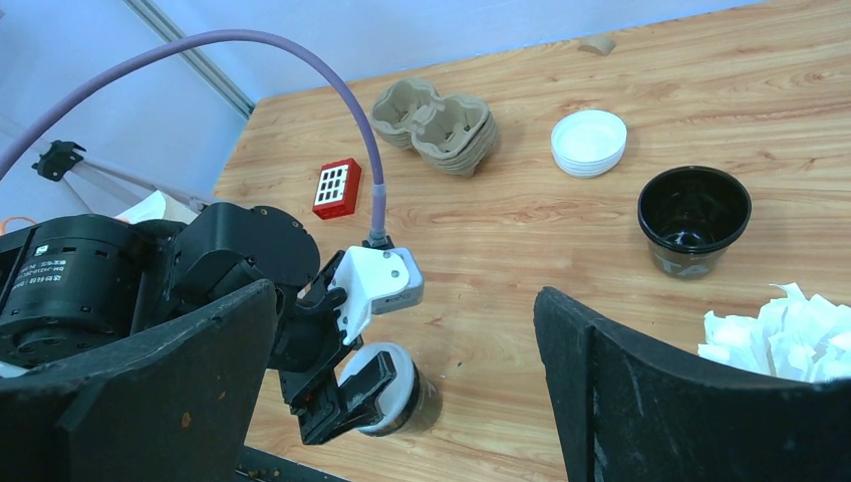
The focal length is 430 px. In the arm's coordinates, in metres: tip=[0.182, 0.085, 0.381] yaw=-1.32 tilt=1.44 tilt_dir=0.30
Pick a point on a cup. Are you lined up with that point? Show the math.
Cup: at (692, 200)
Where the gripper would land if it went straight down: (560, 431)
Error right in the picture ≈ 0.174 m
Error up in the picture ≈ 0.198 m
Picture right, in the arm's axes = (cos(yaw), sin(yaw)) = (cos(-1.32), sin(-1.32)) = (0.248, -0.969)
Picture up, in the arm's axes = (-sin(yaw), cos(yaw)) = (0.969, 0.248)
Move = error right × picture right + error up × picture up = 0.174 × (0.248, -0.969) + 0.198 × (0.969, 0.248) = (0.235, -0.120) m
Target = tip + move = (0.182, 0.085) + (0.235, -0.120) = (0.417, -0.035) m
Distance to move = √(0.235² + (-0.120)²) = 0.264 m
Lined up (within 0.02 m)? 0.264 ≥ 0.02, so no
